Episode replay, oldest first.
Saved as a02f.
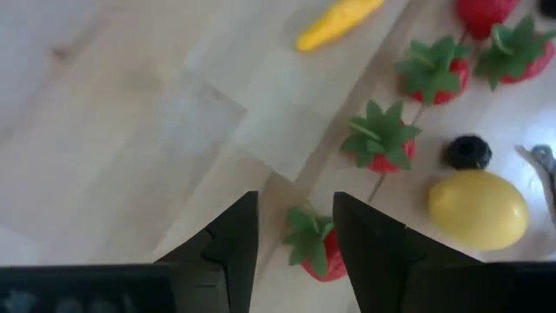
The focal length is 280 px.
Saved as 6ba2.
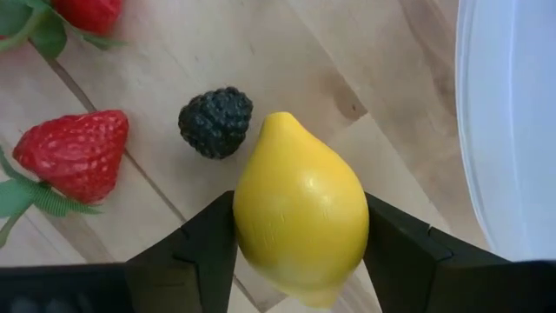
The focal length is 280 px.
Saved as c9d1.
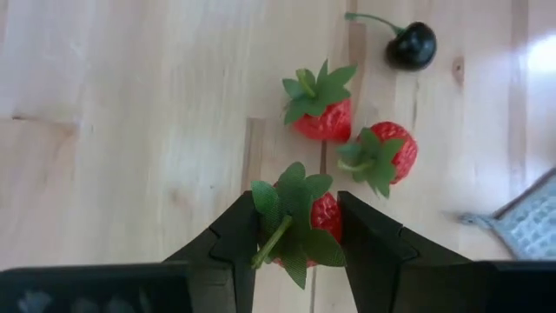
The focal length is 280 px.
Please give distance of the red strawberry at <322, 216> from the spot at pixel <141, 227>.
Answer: 0.103 m
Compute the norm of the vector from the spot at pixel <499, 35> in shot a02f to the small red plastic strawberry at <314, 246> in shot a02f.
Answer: 0.165 m
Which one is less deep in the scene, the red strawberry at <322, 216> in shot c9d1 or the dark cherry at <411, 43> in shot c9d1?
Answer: the red strawberry
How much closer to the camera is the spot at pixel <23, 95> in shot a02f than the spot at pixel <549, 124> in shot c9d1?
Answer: 0.026 m
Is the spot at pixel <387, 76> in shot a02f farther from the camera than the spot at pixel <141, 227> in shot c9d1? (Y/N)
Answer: Y
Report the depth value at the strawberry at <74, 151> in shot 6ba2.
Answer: 0.087 m
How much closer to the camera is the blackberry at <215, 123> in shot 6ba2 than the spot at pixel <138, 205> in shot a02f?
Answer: 0.068 m
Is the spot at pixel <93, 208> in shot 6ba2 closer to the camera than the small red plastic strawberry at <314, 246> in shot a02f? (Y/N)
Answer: Y
